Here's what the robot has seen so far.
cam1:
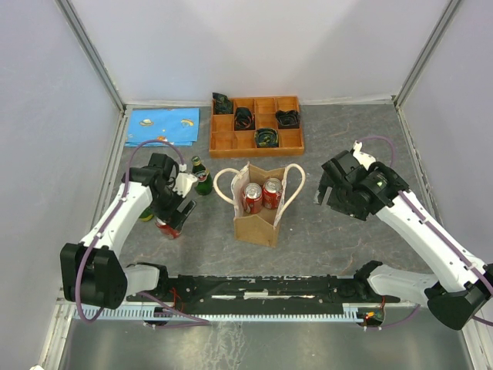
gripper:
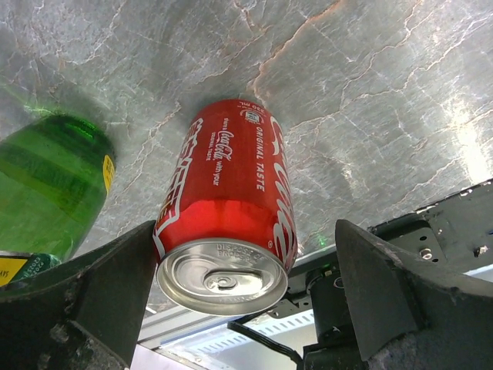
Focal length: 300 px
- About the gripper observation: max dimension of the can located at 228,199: 4.7 inches.
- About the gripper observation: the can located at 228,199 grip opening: 2.3 inches.
